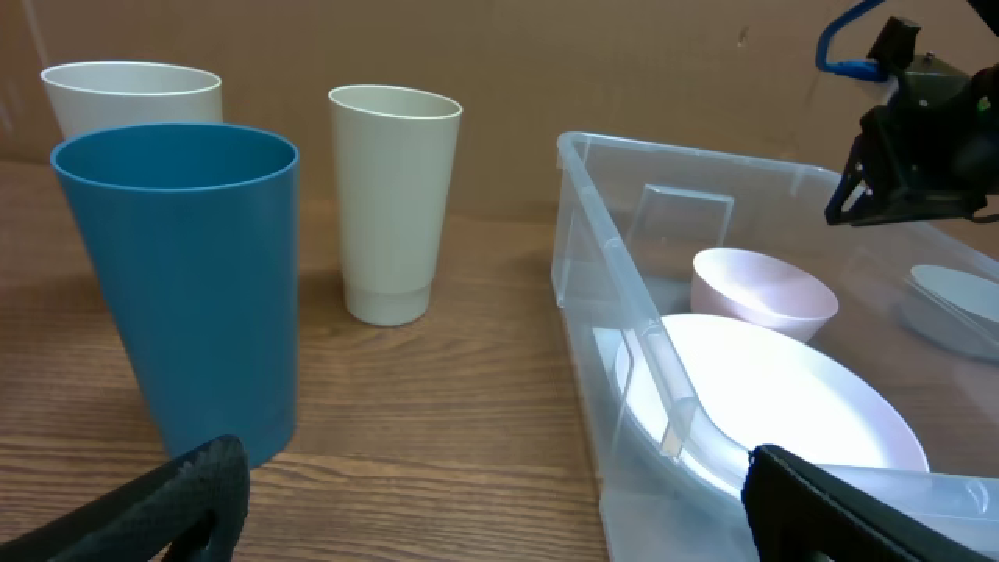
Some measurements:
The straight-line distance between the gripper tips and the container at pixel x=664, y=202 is 44.1 cm.
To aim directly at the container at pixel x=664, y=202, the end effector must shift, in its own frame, down.
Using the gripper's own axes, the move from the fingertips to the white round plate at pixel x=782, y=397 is 19.6 cm to the right, 15.4 cm down and 21.0 cm forward.
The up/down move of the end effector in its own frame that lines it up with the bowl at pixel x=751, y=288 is 13.0 cm down.
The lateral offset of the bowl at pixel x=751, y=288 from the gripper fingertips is 22.2 cm to the right.
